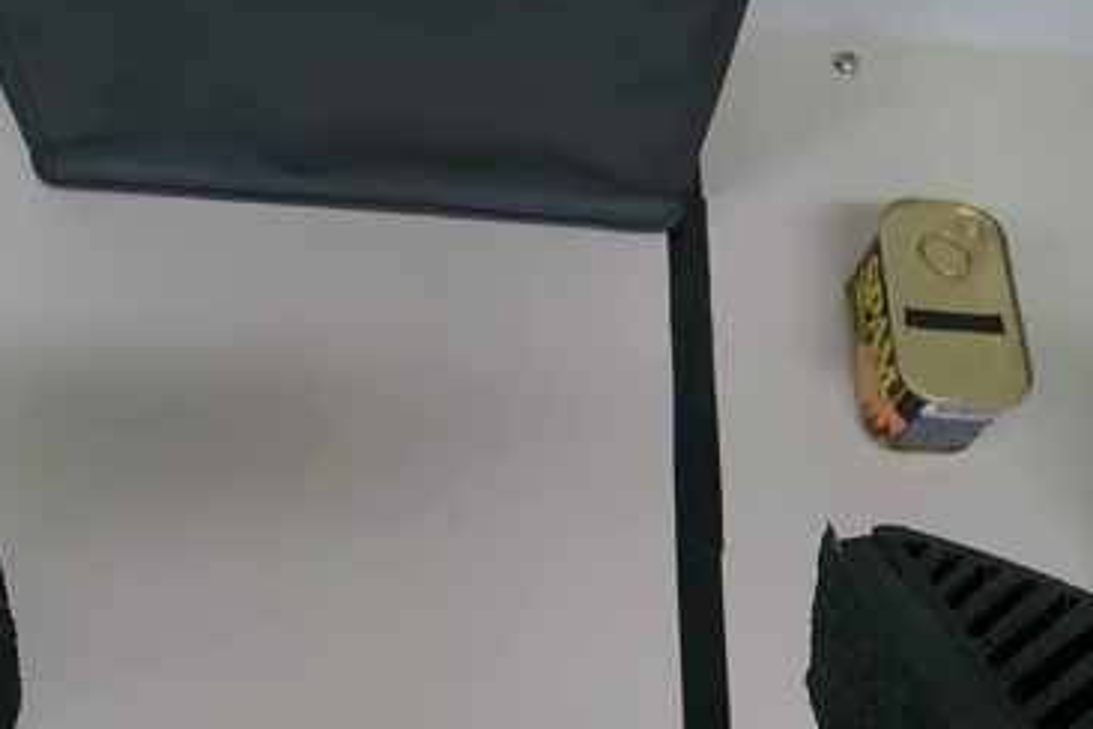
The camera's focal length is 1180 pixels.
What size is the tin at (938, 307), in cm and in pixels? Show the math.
Actual span ~ 10.8 cm
Edges: (930, 202), (949, 449)
Apparent span = sqrt((949 - 930)**2 + (449 - 202)**2) = 248 px
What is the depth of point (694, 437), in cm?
49.6
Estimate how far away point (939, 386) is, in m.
0.461
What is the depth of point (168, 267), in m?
0.515
